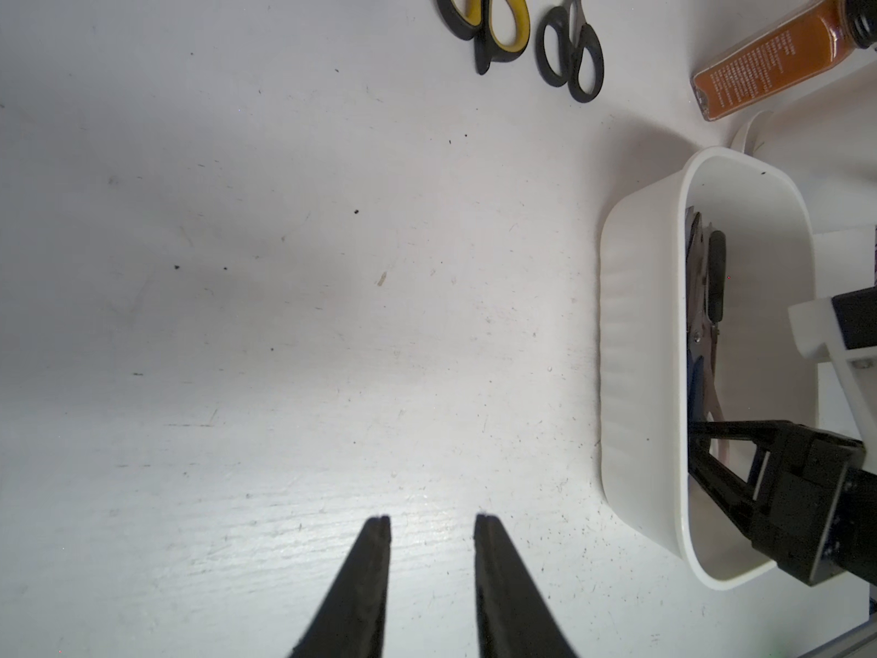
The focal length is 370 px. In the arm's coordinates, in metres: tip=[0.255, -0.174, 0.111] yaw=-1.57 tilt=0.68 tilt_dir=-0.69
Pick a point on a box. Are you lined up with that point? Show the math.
Box: pixel (638, 352)
Going straight down, the gripper lands at: (343, 437)
Gap right in the image: about 0.170 m
Gap up in the image: about 0.036 m
Image right, in the arm's axes = (cos(yaw), sin(yaw)) = (cos(-1.57), sin(-1.57)) = (0.001, -1.000)
Image up, in the arm's axes = (-sin(yaw), cos(yaw)) = (1.000, 0.001)
Move = gap right * image right + gap up * image up = 0.170 * (0.001, -1.000) + 0.036 * (1.000, 0.001) = (0.036, -0.170) m
New position = tip + move = (0.255, -0.174) + (0.036, -0.170) = (0.291, -0.344) m
Distance to move = sqrt(0.036^2 + (-0.170)^2) = 0.174 m
Lined up (within 0.02 m)? 0.174 >= 0.02, so no
